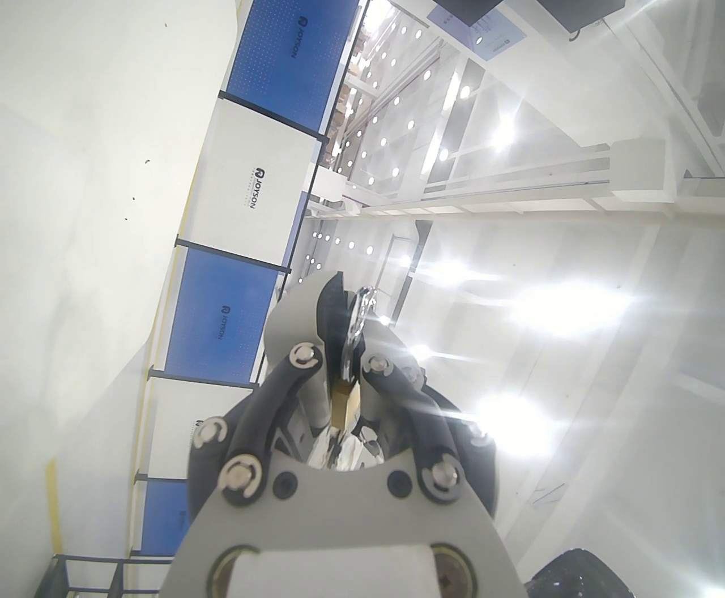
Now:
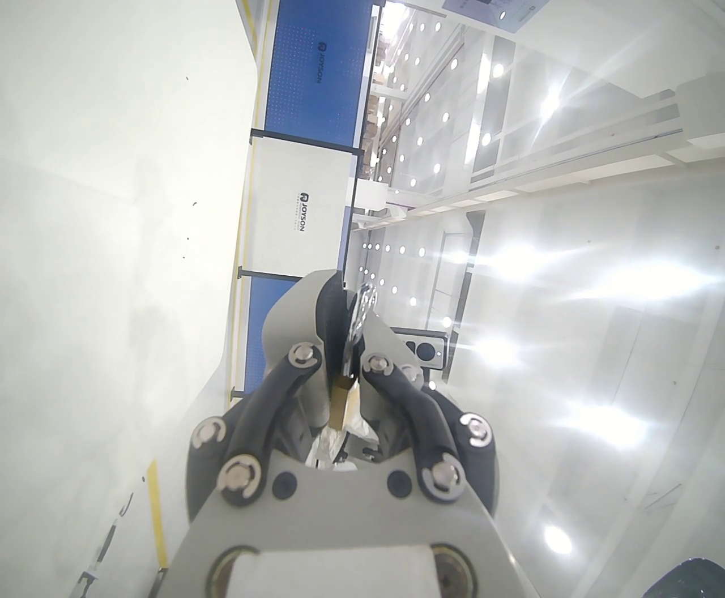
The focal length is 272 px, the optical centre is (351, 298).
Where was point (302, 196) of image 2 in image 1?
[258, 171]
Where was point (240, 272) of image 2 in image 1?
[177, 241]
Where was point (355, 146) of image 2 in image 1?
[321, 132]
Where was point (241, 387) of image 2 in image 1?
[161, 366]
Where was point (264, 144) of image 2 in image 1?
[224, 108]
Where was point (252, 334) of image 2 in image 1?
[181, 310]
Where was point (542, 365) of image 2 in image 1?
[461, 369]
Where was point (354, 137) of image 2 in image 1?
[321, 123]
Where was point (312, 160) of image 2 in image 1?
[273, 136]
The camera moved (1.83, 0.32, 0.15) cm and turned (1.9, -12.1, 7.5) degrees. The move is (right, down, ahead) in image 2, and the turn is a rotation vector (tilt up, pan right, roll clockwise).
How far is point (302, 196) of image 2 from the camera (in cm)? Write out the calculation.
In image 1: (258, 171)
Lens distortion: small
With the camera's turn undone = (258, 171) rotated by (-1.9, 12.1, -7.5) degrees = (305, 197)
Disparity in x = 305 - 302 = 3 px, too small to triangulate
Depth ≈ 287.6 cm
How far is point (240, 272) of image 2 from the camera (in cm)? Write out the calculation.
In image 1: (177, 241)
Lens distortion: small
With the camera's turn undone = (177, 241) rotated by (-1.9, 12.1, -7.5) degrees = (245, 273)
Disparity in x = 245 - 240 = 5 px, too small to triangulate
Depth ≈ 301.8 cm
